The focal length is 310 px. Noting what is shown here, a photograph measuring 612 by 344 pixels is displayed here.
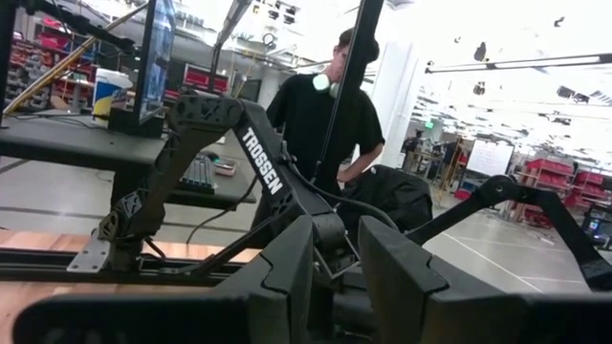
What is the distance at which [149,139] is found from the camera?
1124 mm

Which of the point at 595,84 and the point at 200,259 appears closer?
the point at 200,259

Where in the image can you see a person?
(325, 115)

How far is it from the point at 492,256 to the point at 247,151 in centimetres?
430.3

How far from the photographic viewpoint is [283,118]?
1.477 meters

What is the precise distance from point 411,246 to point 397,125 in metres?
4.090

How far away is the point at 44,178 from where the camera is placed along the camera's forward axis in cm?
288.3

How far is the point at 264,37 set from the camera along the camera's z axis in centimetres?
476.7

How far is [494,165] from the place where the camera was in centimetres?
466.2

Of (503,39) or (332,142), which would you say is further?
(503,39)

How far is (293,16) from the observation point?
4720mm

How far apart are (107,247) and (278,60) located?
15.297ft

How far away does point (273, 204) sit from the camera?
1.234 ft

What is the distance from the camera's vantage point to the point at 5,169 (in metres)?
2.842

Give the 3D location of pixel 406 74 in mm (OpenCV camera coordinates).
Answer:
(1206, -1241, 3797)

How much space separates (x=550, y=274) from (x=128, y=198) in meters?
4.707

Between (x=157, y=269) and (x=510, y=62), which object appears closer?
(x=157, y=269)

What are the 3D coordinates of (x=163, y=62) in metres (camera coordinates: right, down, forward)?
(-0.527, -0.409, 1.121)
